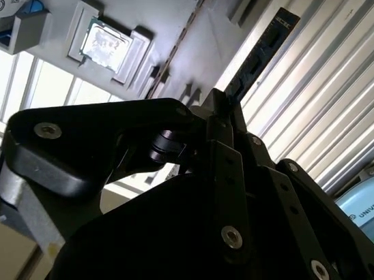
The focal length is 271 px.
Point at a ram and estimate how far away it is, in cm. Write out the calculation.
Location: (265, 54)
Edge pixels: (227, 102), (290, 13)
Size in the image = √((290 − 227)² + (102 − 13)²) = 109 px
Actual size ≈ 5.4 cm
Distance from the camera = focal length × actual size / size in the image = 271 × 5.4 / 109 = 13.4 cm
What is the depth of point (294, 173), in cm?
11.1
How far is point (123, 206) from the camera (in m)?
0.069
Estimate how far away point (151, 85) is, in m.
0.255
